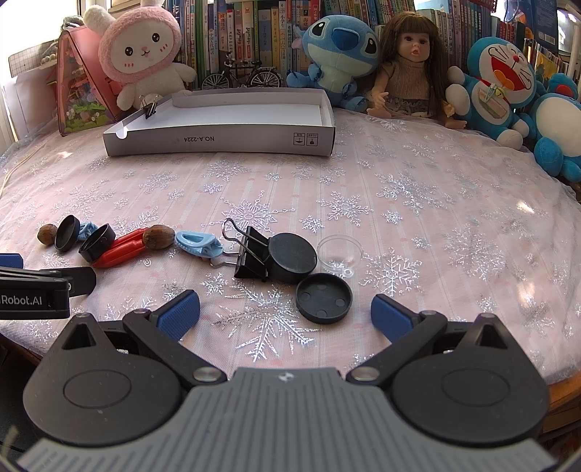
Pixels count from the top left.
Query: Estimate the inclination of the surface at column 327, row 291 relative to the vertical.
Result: about 88 degrees
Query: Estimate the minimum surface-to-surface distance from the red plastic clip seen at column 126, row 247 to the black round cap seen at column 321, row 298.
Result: about 11cm
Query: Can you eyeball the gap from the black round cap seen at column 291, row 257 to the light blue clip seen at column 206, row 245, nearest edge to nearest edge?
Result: about 3cm
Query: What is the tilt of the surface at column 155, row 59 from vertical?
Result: about 25 degrees
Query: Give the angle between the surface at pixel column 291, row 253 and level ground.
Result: about 21 degrees
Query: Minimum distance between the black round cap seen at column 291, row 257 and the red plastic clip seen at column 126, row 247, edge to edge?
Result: about 9cm
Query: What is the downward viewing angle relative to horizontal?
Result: about 43 degrees
